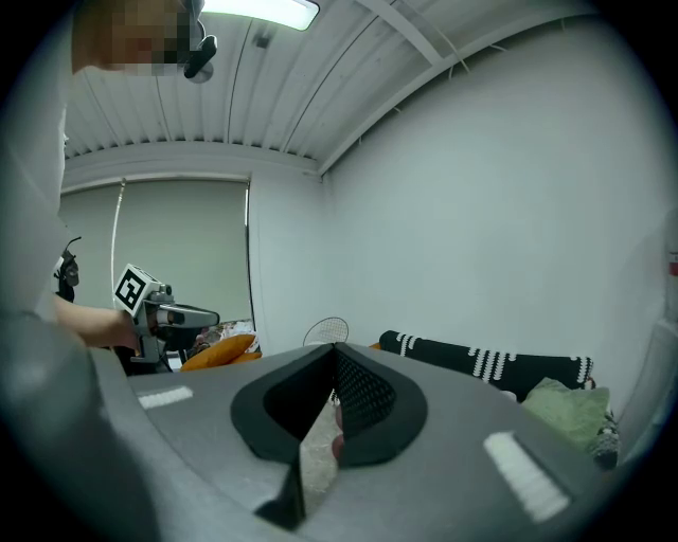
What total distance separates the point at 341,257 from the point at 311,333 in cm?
101.6

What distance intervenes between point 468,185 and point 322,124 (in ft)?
5.20

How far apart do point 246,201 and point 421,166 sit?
1948 millimetres

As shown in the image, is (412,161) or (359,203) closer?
(412,161)

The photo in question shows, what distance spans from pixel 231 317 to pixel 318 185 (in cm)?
207.3

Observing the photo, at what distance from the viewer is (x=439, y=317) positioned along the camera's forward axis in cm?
104.4

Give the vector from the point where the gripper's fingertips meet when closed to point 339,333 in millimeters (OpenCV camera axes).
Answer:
(25, 802, 1884)

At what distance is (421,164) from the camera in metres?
1.05

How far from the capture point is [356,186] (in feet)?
5.52

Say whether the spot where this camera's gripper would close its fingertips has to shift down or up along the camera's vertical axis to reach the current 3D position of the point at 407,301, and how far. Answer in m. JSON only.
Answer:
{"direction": "down", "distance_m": 0.224}

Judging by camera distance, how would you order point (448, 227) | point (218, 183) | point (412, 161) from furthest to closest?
point (218, 183)
point (412, 161)
point (448, 227)

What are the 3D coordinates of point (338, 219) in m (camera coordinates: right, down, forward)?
(0.004, -0.618, 1.980)

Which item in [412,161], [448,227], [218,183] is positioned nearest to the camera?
[448,227]

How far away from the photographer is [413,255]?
3.955 feet

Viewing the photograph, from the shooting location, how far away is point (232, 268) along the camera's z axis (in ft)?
5.54

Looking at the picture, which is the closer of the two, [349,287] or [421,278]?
[421,278]

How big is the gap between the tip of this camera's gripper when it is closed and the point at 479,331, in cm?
119.6

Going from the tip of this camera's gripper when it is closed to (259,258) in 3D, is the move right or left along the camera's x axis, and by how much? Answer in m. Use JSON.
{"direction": "left", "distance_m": 0.881}

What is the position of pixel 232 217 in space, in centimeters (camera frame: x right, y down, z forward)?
(-128.1, -61.7, 169.2)

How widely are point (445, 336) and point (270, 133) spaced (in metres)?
2.59

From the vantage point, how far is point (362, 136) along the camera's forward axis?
1.53 m

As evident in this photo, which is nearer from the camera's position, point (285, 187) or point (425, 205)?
point (425, 205)

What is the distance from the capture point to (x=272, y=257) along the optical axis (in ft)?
5.80

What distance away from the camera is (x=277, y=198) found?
1.82 m

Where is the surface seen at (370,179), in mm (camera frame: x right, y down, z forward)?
(330, -917, 1510)

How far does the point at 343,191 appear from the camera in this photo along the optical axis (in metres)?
1.87

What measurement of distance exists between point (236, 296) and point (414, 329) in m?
1.91
